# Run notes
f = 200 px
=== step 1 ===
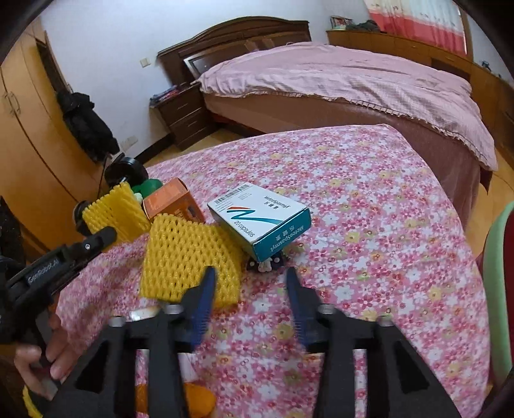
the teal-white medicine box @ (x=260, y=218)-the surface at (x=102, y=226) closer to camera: teal-white medicine box @ (x=260, y=218)
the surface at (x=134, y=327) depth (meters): 0.065
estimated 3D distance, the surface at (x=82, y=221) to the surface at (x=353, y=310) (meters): 0.360
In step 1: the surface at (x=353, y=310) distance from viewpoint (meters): 0.116
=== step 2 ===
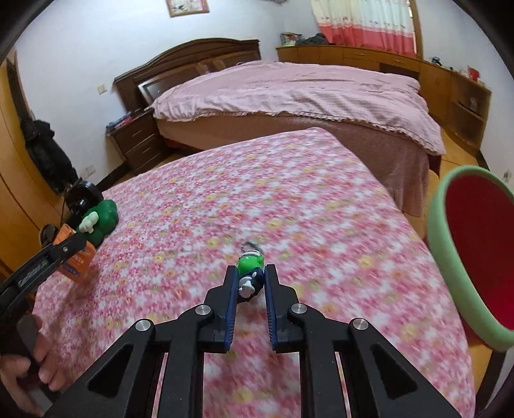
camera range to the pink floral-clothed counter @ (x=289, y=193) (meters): 0.207
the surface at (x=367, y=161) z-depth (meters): 0.582
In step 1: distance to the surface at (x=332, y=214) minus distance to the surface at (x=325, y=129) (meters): -0.097
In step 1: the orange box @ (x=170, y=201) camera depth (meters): 0.176
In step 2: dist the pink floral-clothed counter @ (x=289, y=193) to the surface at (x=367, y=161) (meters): 0.545
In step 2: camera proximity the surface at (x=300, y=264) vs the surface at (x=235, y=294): surface at (x=235, y=294)
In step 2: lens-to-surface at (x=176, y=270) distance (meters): 0.171
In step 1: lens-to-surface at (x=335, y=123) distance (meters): 0.673
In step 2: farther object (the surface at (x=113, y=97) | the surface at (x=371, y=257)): surface at (x=113, y=97)
